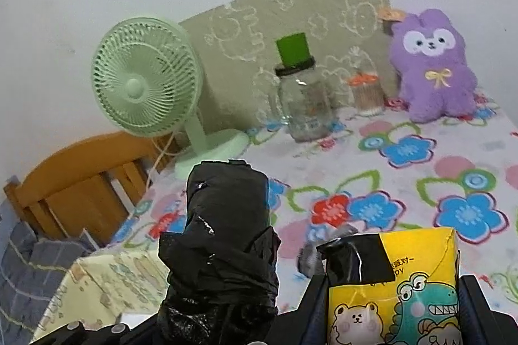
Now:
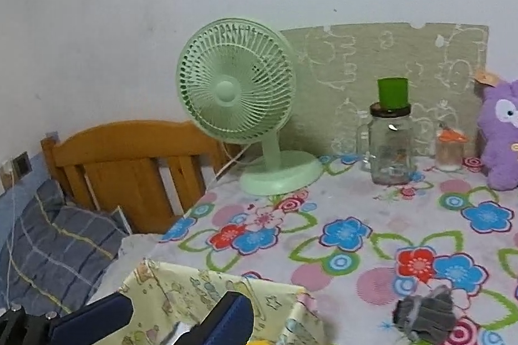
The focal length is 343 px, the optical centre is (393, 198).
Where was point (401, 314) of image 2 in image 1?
[302, 261]
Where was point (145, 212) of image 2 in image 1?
[107, 226]
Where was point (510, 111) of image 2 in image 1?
[419, 41]
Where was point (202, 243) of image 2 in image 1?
[142, 238]
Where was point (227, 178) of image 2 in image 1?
[165, 172]
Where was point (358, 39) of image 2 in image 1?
[258, 7]
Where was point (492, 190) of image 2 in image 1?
[414, 124]
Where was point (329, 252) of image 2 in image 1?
hidden
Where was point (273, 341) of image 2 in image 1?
hidden
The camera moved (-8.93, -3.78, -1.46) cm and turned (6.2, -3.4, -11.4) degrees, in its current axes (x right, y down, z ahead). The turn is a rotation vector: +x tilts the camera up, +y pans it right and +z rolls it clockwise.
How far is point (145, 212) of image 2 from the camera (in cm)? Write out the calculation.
Same point in image 1: (107, 226)
Lens distortion: too large to triangulate
Estimated depth ~ 86.7 cm
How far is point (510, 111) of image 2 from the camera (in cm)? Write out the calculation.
Same point in image 1: (419, 41)
Lens distortion: too large to triangulate
Estimated depth ~ 59.4 cm
